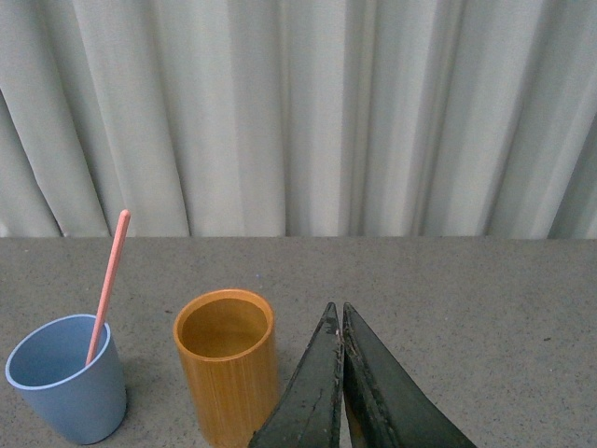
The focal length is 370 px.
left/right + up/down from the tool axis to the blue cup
19.0 cm to the left; 20.5 cm down
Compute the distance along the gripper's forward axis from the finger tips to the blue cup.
approximately 11.6 cm
